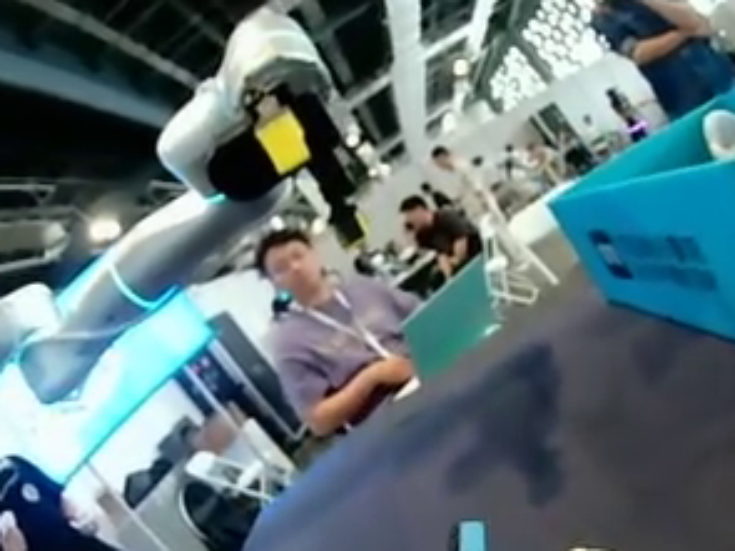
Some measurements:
1. Judge whether point (581, 375) lies more than 290 mm away from the camera. Return a boolean.
True
2. Judge whether point (681, 265) lies more than 200 mm away from the camera. Return a boolean.
True
3. Judge whether point (487, 78) lies more than 16000 mm away from the camera. Return a boolean.
False
4. Judge whether point (213, 305) lies more than 9000 mm away from the camera. Return a boolean.
False
5. Judge whether point (163, 83) lies more than 3000 mm away from the camera. Return a boolean.
True
6. Judge whether point (232, 218) lies more than 1100 mm away from the camera. Return a boolean.
False
